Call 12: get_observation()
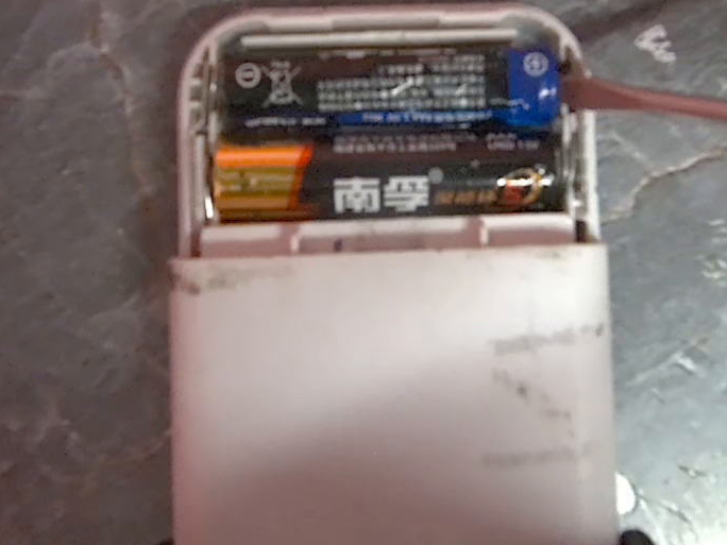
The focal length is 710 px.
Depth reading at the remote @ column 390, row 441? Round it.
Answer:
~9 centimeters
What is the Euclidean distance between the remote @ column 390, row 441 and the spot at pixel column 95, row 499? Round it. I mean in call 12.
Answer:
~5 centimeters
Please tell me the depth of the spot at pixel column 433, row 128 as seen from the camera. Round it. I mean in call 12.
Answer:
~9 centimeters
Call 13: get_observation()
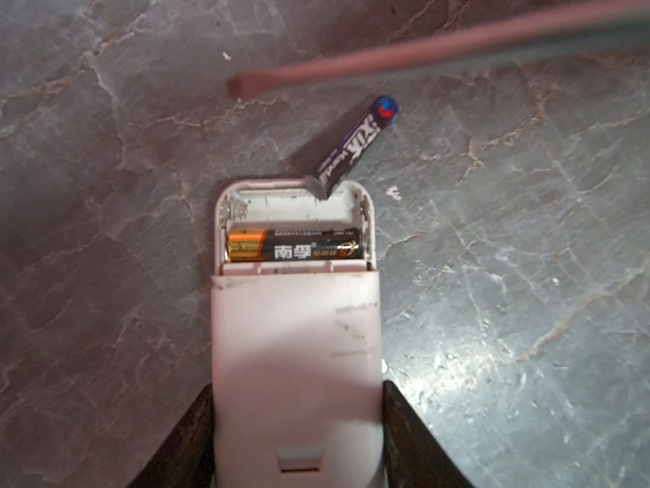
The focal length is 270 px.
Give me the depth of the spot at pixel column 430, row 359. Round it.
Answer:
~10 centimeters
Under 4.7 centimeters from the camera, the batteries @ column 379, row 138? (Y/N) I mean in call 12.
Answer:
N
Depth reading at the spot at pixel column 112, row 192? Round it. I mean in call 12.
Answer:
~10 centimeters
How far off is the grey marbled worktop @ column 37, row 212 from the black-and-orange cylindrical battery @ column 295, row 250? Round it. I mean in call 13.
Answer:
~10 centimeters
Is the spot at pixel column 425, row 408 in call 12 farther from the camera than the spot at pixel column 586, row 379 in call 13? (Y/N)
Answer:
N
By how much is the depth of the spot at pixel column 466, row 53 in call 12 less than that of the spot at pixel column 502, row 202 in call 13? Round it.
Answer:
2 centimeters
